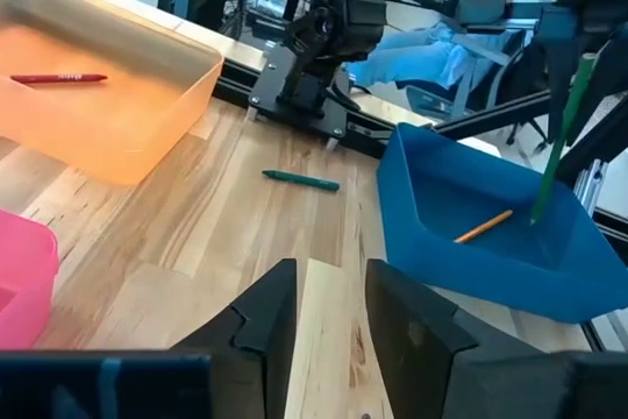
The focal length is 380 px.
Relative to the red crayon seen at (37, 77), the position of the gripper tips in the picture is lower.
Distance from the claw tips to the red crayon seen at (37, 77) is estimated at 17 inches.
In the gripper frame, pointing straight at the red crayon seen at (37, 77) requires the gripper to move up.
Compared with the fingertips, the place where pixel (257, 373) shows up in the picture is lower.
